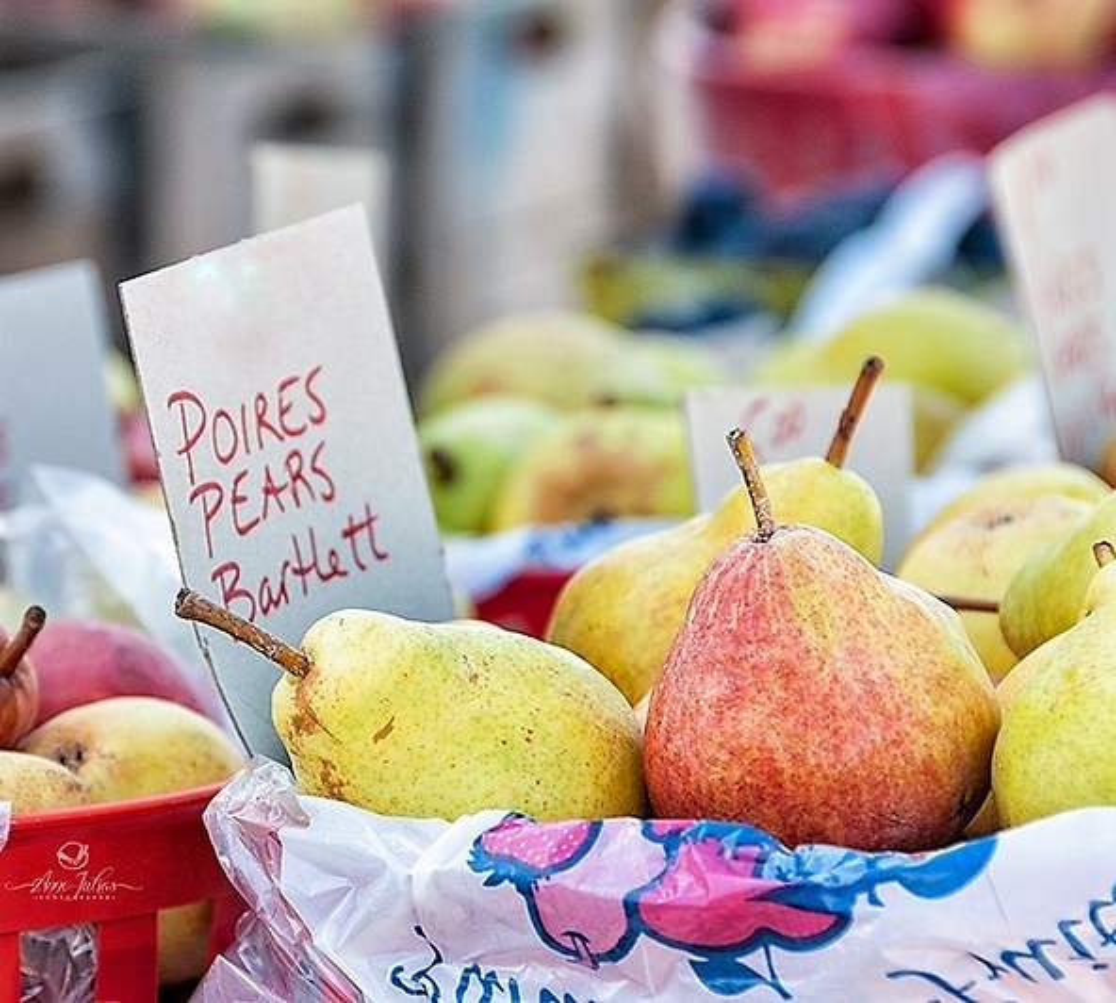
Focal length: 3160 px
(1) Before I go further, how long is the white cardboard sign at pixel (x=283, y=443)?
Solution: 13.3 cm
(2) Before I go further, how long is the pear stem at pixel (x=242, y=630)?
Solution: 3.4 cm
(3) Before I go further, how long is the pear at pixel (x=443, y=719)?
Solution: 11.0 cm
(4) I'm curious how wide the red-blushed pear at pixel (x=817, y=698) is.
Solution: 7.7 cm
